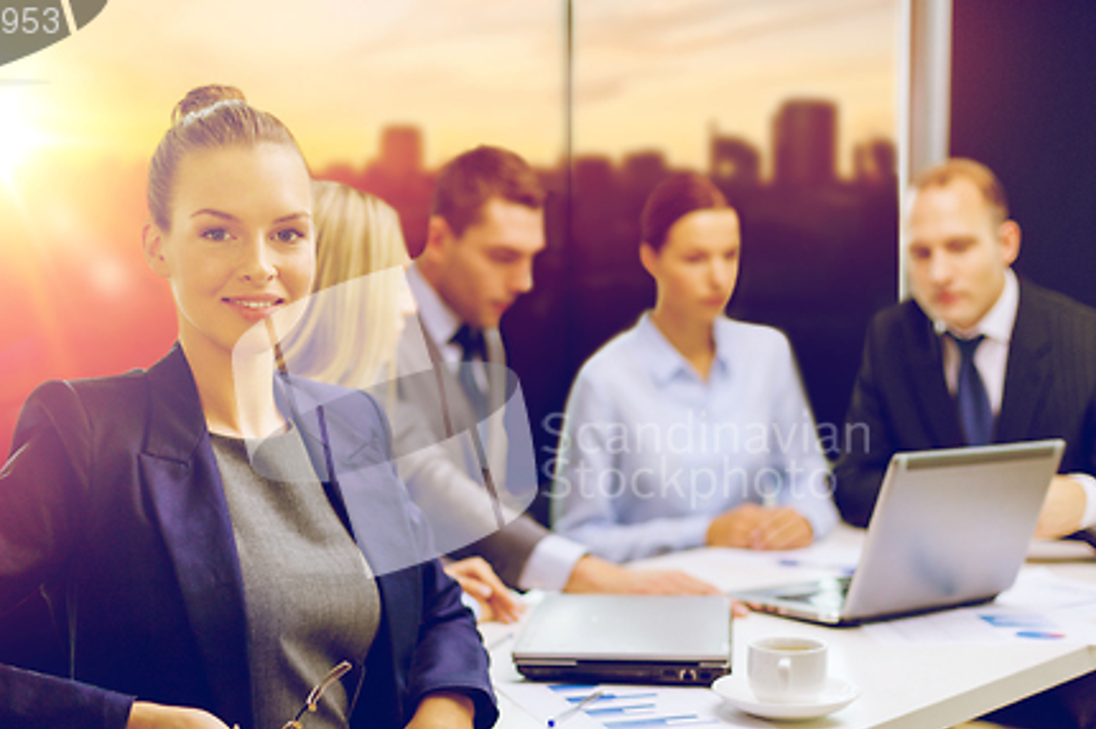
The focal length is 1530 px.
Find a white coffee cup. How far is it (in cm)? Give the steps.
Pixel: (786, 669)
Edges: (748, 669), (824, 669)
Apparent size = 824 - 748 = 76 px
Real size ≈ 7.7 cm
Depth = focal length · real size / apparent size = 1530 · 7.7 / 76 = 155.0 cm
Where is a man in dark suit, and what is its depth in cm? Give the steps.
Pixel: (485, 388)
Edges: (449, 164), (526, 587)
Apparent size = √((526 - 449)² + (587 - 164)²) = 430 px
Real size ≈ 69.5 cm
Depth = focal length · real size / apparent size = 1530 · 69.5 / 430 = 247.3 cm
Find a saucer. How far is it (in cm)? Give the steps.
Pixel: (786, 707)
Edges: (712, 689), (850, 702)
Apparent size = √((850 - 712)² + (702 - 689)²) = 139 px
Real size ≈ 14.2 cm
Depth = focal length · real size / apparent size = 1530 · 14.2 / 139 = 156.3 cm
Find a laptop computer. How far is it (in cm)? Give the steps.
Pixel: (934, 536)
Edges: (781, 615), (1064, 449)
Apparent size = √((1064 - 781)² + (615 - 449)²) = 328 px
Real size ≈ 39.6 cm
Depth = focal length · real size / apparent size = 1530 · 39.6 / 328 = 184.7 cm
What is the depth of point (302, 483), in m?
1.64
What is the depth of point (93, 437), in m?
1.50
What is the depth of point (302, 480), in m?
1.65
